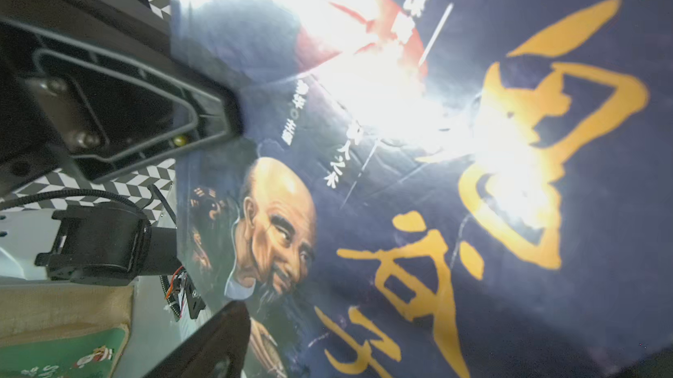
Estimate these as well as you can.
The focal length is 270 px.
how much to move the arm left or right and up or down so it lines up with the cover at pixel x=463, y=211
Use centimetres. Right 2.2 centimeters and up 5.1 centimeters.
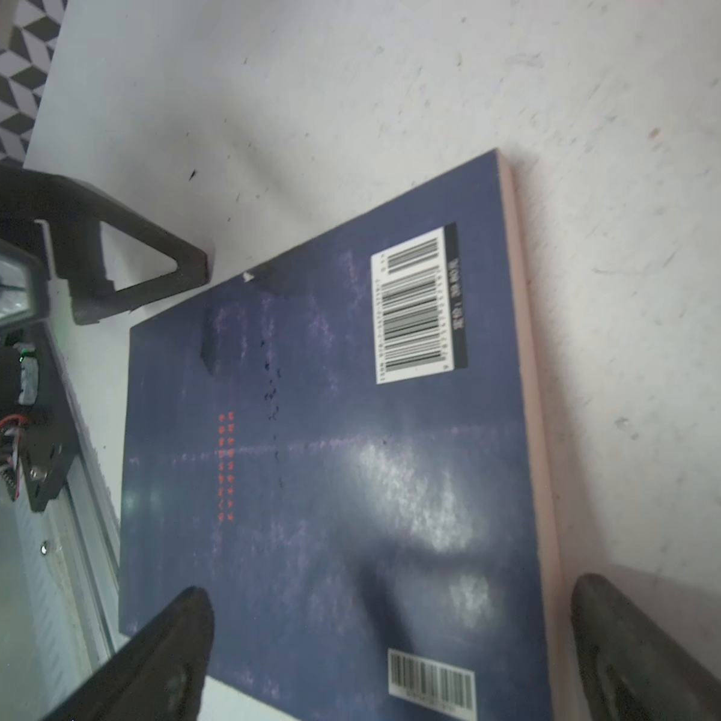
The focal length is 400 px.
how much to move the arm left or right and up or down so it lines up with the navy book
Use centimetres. Left 0.8 centimeters and up 0.2 centimeters.
